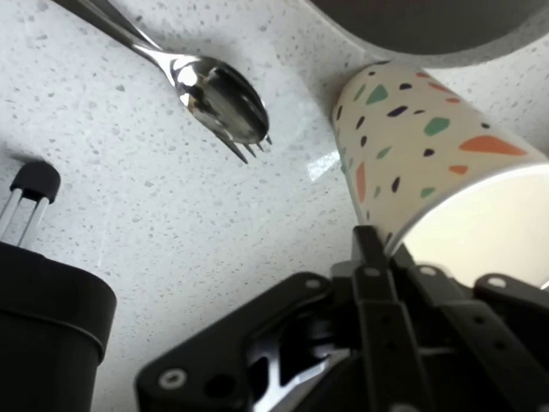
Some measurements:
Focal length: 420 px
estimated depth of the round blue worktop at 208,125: no round blue worktop in this image
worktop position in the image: 202,218
